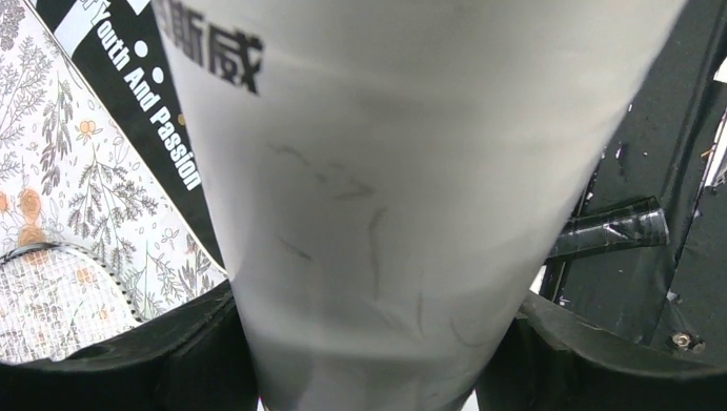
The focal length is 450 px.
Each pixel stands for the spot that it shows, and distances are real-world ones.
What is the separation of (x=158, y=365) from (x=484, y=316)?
2.02 inches

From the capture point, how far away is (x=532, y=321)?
90 mm

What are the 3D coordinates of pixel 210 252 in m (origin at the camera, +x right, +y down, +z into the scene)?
(-0.120, 0.038, 0.363)

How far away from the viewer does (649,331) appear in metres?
0.277

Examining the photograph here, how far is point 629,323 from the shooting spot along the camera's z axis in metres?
0.281

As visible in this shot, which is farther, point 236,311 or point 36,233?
point 36,233

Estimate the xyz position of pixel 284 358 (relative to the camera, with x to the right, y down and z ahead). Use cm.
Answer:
(-1.5, 2.9, 8.5)

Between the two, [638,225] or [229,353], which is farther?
[638,225]

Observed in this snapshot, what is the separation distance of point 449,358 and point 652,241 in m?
0.231

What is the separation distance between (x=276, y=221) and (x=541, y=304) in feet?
0.219

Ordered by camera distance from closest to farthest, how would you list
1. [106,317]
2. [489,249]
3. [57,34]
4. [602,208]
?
[489,249]
[602,208]
[57,34]
[106,317]

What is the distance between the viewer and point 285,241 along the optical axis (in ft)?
0.209

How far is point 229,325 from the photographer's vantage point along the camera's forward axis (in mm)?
98

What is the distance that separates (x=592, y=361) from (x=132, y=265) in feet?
1.391

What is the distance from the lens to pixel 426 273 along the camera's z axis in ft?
0.204

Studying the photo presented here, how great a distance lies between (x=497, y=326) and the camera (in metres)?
0.079

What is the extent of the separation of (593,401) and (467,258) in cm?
2.7

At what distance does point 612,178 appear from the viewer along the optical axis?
0.278 metres

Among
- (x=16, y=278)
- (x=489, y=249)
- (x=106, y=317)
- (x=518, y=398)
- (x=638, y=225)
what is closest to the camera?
(x=489, y=249)

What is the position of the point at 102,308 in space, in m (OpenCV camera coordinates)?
(-0.244, 0.097, 0.429)

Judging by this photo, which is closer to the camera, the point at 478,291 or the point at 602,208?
the point at 478,291

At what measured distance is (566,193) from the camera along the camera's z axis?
6.1 centimetres

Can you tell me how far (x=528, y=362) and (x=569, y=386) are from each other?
20mm
